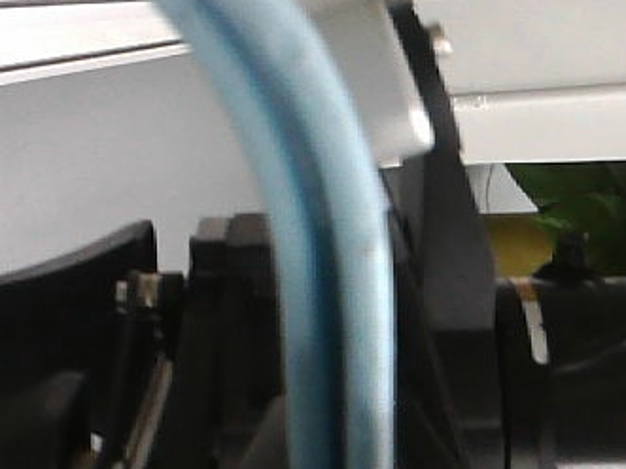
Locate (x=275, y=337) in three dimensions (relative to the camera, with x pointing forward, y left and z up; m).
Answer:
(0.168, 0.007, -0.019)

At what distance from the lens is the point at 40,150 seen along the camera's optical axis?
1.178m

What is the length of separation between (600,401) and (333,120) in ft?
0.362

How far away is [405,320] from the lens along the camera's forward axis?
0.151 m

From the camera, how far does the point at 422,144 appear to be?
0.460 ft

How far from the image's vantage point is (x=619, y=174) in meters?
1.611

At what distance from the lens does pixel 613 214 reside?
1602 mm

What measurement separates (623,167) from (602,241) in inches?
5.30

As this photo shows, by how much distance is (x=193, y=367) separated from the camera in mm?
164

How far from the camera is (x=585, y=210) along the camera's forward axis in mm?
1619

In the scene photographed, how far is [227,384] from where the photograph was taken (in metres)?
0.165

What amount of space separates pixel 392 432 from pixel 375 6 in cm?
7.5

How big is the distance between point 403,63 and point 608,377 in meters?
0.075

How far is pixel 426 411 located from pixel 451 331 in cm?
1.9

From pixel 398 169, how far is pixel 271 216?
0.317 feet

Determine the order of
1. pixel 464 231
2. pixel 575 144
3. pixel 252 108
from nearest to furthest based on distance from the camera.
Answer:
pixel 252 108 → pixel 464 231 → pixel 575 144

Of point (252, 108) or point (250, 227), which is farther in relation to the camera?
point (250, 227)

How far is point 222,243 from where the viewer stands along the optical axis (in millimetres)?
176

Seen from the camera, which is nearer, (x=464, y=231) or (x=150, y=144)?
(x=464, y=231)

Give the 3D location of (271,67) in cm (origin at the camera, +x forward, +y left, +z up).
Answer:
(8.0, 0.4, 1.4)

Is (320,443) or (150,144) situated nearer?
(320,443)

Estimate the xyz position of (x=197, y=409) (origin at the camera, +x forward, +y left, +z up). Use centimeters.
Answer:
(16.1, 2.0, -3.0)

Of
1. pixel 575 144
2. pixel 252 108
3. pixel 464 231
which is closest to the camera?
pixel 252 108
